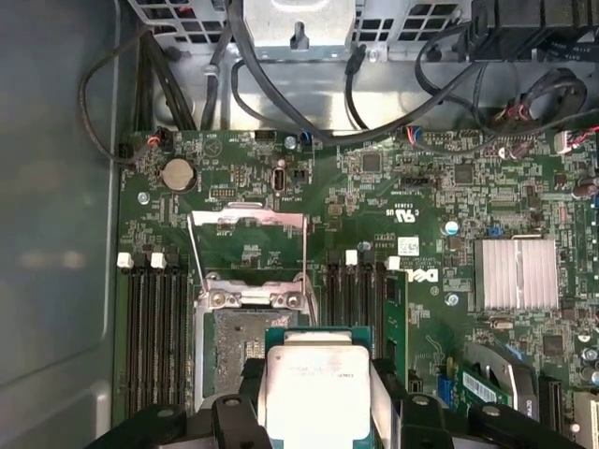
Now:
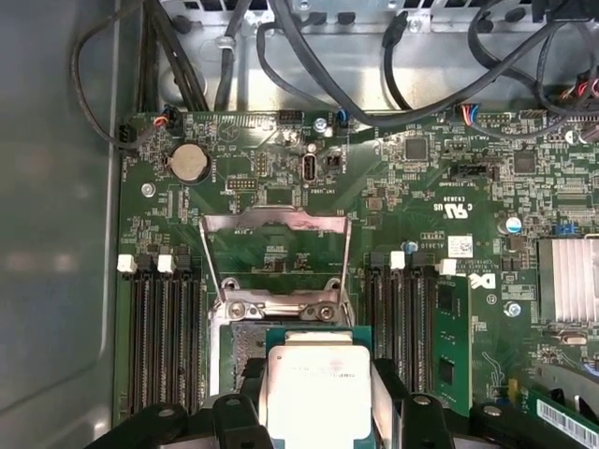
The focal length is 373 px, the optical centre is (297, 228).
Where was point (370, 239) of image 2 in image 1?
[331, 240]
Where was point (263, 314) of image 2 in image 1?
[240, 303]
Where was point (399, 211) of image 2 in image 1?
[356, 216]
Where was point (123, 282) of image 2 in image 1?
[121, 276]
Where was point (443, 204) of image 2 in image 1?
[394, 210]
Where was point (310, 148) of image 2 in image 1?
[279, 163]
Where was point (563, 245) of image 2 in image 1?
[492, 245]
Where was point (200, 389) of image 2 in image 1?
[187, 367]
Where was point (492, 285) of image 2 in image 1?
[435, 279]
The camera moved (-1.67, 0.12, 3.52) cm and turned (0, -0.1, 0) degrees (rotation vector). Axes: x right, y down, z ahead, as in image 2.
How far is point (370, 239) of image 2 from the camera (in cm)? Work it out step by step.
Match in image 1: (331, 240)
Lens distortion: small
With the camera's turn undone = (331, 240) rotated by (0, 0.1, 0) degrees = (332, 240)
Disparity in x = 332 - 370 = -38 px
Pixels from centre = 332 - 297 = 35 px
Depth = (focal length * move right - pixels from centre * move ahead) / disparity = (373 * (-1.67) - 35 * 3.52) / (-38) = (-622.91 - 123.2) / (-38) = -746.11 / (-38) = 19.6 cm
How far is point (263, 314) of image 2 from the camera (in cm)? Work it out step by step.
Match in image 1: (240, 303)
Lens distortion: small
With the camera's turn undone = (240, 303) rotated by (0, 0.1, 0) degrees = (241, 303)
Disparity in x = 241 - 263 = -22 px
Pixels from centre = 241 - 297 = -56 px
Depth = (focal length * move right - pixels from centre * move ahead) / disparity = (373 * (-1.67) - (-56) * 3.52) / (-22) = (-622.91 - (-197.12)) / (-22) = -425.79 / (-22) = 19.4 cm
